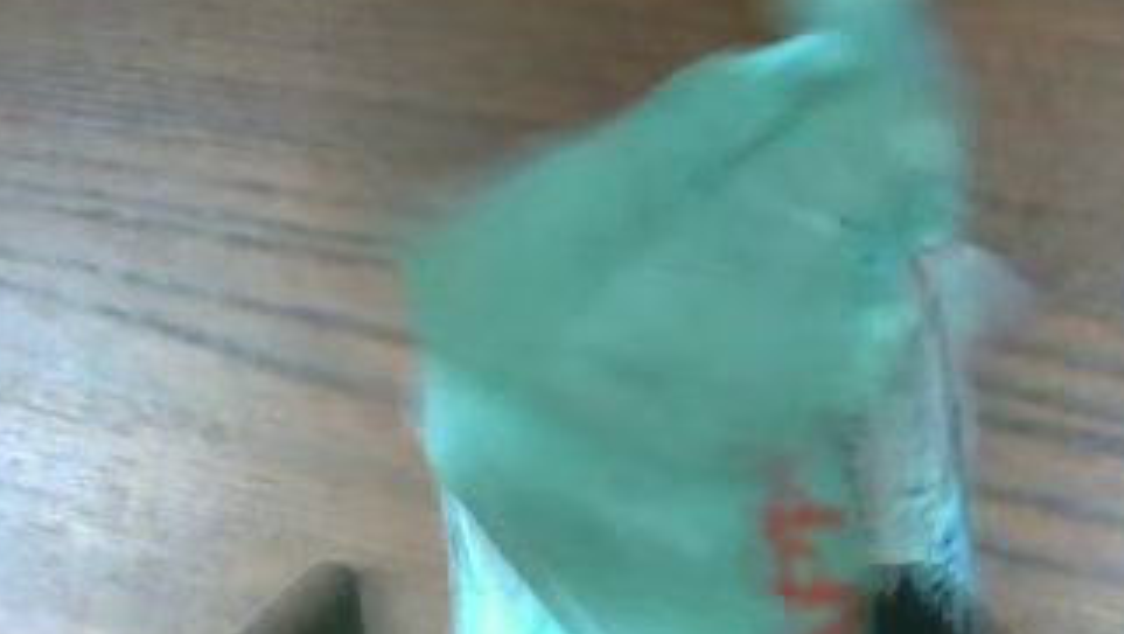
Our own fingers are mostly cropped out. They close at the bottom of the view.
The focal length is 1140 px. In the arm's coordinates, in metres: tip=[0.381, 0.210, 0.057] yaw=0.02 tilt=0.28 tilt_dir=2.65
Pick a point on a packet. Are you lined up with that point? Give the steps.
Packet: at (705, 299)
Where the gripper would land: (703, 386)
Gap right in the image ≈ -0.001 m
Gap up in the image ≈ 0.010 m
Image right, in the arm's axes = (cos(yaw), sin(yaw)) = (cos(0.02), sin(0.02)) = (1.000, 0.020)
Image up, in the arm's axes = (-sin(yaw), cos(yaw)) = (-0.020, 1.000)
Move = gap right · image right + gap up · image up = -0.001 · (1.000, 0.020) + 0.010 · (-0.020, 1.000) = (-0.001, 0.010) m
Target = tip + move = (0.381, 0.210) + (-0.001, 0.010) = (0.380, 0.220) m
Distance to move = √((-0.001)² + 0.010²) = 0.010 m
Lined up (within 0.02 m)? 0.010 < 0.02, so yes
